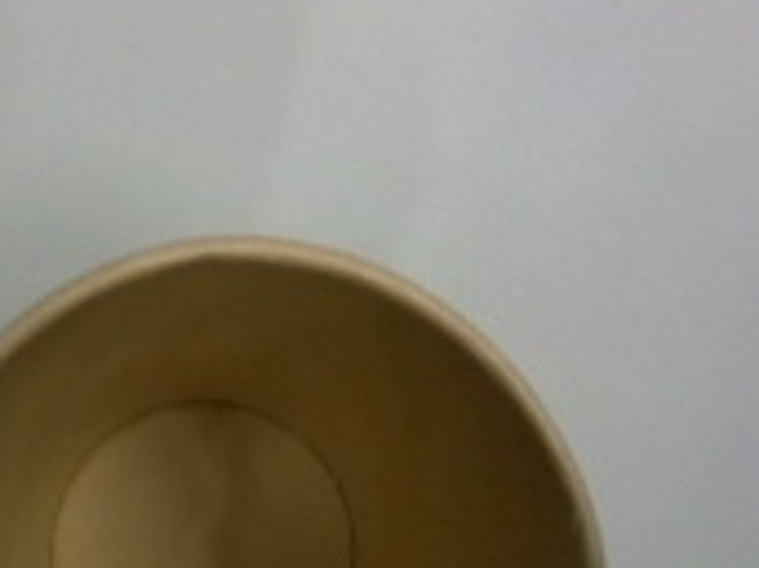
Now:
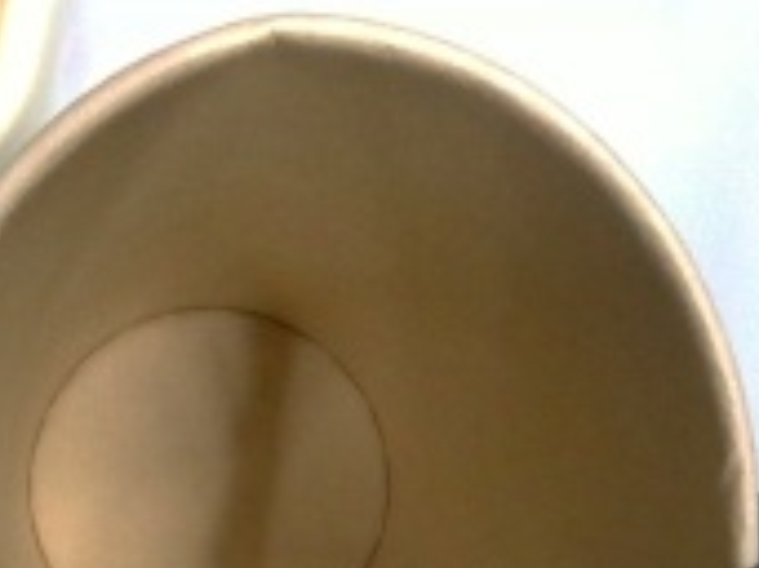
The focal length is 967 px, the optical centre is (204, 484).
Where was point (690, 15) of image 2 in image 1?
out of view
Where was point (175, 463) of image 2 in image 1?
moved
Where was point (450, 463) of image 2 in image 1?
moved
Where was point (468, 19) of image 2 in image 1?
out of view
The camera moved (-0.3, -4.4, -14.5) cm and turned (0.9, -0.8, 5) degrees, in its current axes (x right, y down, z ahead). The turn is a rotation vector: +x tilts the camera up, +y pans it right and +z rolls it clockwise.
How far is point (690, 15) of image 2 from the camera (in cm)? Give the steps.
Match in image 1: out of view, so can't triangulate
Depth by eye ≈ 33.3 cm
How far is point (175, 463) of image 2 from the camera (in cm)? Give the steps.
Match in image 1: it moved, so can't triangulate
Depth by eye ≈ 14.0 cm
